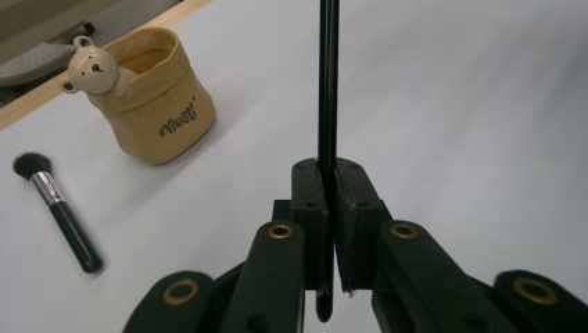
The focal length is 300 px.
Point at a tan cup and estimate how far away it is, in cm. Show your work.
Position in the image: (162, 115)
Edges: (118, 39), (180, 152)
Span in the image = √((180 − 118)² + (152 − 39)²) = 129 px
Actual span ≈ 10.0 cm
Distance from the camera = focal length × actual span ÷ span in the image = 300 × 10.0 ÷ 129 = 23.3 cm
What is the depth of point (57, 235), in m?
0.230
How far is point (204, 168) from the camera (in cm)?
24.4
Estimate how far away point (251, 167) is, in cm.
23.7
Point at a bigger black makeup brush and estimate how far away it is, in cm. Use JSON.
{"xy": [31, 167], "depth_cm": 25.9}
